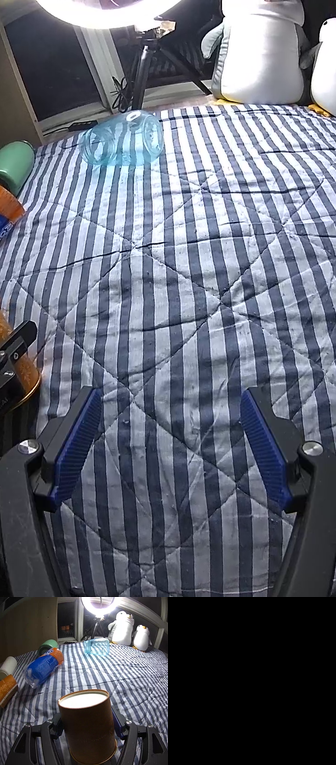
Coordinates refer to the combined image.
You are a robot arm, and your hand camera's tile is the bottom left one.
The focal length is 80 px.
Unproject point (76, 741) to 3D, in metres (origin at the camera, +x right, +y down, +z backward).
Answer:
(-0.010, 0.069, -0.071)

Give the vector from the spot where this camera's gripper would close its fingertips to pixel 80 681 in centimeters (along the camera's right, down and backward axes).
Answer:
(-1.7, -4.1, -8.0)

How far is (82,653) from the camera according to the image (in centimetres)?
33.1

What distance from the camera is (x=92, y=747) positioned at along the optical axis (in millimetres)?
67

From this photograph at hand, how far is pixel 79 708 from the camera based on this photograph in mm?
71

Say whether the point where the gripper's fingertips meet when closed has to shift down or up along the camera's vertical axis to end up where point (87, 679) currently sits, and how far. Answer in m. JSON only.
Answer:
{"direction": "up", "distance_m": 0.045}

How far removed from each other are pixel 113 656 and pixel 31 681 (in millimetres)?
314

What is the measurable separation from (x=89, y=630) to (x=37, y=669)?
458 millimetres

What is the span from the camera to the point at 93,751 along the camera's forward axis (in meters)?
0.066

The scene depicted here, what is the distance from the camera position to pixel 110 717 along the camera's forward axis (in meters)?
0.081

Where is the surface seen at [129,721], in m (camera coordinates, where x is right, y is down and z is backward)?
(0.051, 0.046, -0.070)

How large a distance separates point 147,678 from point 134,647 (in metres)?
0.358

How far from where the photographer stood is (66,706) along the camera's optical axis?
78 millimetres

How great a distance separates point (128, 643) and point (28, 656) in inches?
25.07

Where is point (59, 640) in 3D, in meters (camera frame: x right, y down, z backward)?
(-0.182, -0.297, -0.511)

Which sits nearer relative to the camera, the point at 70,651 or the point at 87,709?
the point at 87,709

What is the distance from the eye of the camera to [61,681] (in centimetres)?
20.7

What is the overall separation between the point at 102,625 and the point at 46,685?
0.579 meters

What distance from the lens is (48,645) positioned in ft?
0.860

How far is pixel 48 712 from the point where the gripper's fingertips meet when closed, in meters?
0.087

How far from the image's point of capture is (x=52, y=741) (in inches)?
2.05

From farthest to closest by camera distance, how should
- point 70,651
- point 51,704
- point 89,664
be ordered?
point 70,651 → point 89,664 → point 51,704

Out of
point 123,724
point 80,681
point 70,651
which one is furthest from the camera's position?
point 70,651

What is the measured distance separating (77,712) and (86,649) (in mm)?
288

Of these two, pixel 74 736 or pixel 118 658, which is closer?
pixel 74 736

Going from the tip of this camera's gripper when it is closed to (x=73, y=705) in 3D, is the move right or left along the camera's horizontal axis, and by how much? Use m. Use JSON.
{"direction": "left", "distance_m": 0.019}
